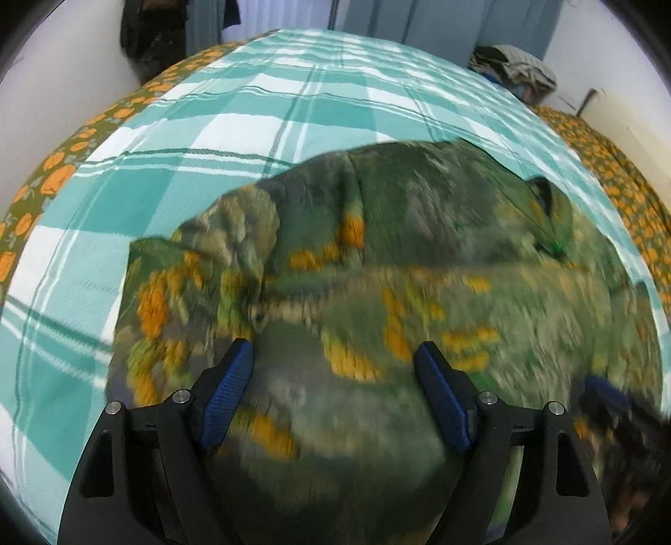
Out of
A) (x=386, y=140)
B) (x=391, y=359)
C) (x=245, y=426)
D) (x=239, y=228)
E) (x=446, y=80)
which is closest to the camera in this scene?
(x=245, y=426)

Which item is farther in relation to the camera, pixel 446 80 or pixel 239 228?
pixel 446 80

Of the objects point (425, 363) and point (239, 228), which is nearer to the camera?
point (425, 363)

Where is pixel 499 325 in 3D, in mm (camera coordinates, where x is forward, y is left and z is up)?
(105, -79, -22)

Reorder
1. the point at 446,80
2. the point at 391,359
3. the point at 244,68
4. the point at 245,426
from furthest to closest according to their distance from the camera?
the point at 446,80
the point at 244,68
the point at 391,359
the point at 245,426

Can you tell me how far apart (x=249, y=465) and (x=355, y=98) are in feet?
1.199

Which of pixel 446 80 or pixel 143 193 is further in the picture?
pixel 446 80

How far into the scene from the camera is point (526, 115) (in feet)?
2.242

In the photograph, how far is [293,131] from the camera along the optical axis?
205 millimetres

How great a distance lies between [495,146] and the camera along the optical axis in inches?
11.65

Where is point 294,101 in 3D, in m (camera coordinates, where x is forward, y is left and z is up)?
(0.246, 0.047, 0.204)

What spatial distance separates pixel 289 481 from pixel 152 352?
7.3cm

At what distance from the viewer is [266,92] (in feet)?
0.837

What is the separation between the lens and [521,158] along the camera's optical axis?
306 millimetres

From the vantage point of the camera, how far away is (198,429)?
0.058 m

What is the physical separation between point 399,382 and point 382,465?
0.106 feet

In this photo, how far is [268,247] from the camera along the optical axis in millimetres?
124

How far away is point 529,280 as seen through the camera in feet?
0.393

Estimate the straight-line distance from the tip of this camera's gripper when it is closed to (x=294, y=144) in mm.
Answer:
163

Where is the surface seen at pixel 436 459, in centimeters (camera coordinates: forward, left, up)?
(6.8, -3.5, -6.2)

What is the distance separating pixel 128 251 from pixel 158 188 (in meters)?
0.056

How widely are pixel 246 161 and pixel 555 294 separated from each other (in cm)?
23.1

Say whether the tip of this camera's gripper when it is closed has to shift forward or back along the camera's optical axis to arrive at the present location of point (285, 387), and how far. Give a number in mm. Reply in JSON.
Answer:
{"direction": "back", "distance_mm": 44}

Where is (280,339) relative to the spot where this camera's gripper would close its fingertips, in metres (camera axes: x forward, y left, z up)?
(-0.031, 0.021, 0.011)

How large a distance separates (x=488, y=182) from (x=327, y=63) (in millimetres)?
438

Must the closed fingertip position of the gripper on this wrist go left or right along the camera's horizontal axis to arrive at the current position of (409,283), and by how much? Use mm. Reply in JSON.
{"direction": "right", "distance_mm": 35}

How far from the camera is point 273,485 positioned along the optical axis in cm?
6.3
